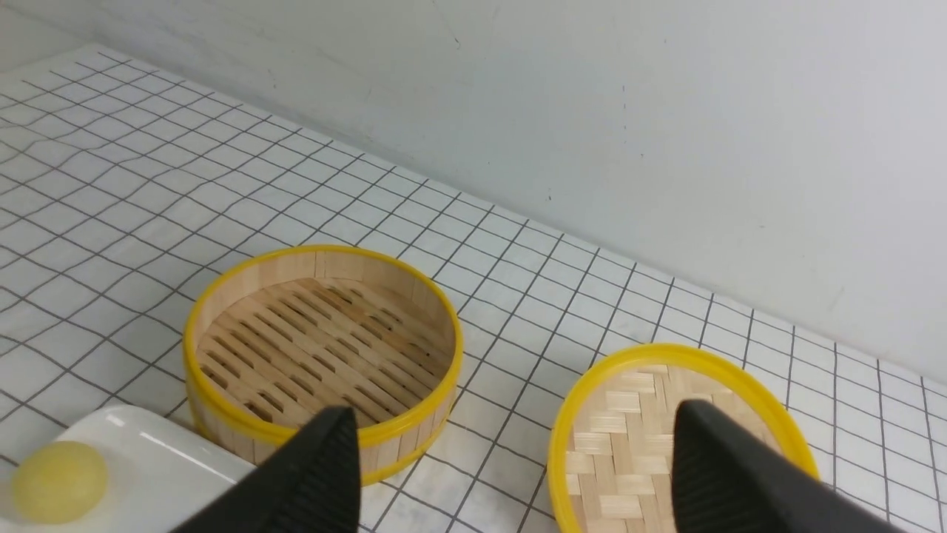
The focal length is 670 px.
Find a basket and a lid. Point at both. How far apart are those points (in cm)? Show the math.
Basket: at (321, 334), depth ≈ 60.7 cm
Lid: at (629, 443), depth ≈ 56.0 cm
Gap across the image ≈ 28.2 cm
Depth gap = 60.7 - 56.0 = 4.7 cm
Distance = √(gap across the image² + depth gap²) = √(28.2² + 4.7²) = 28.6 cm
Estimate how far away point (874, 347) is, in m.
0.766
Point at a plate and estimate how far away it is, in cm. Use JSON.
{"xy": [147, 458], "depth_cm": 50.2}
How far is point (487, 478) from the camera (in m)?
0.553
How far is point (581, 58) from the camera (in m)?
0.731
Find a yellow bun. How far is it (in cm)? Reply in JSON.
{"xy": [57, 480], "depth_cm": 44.4}
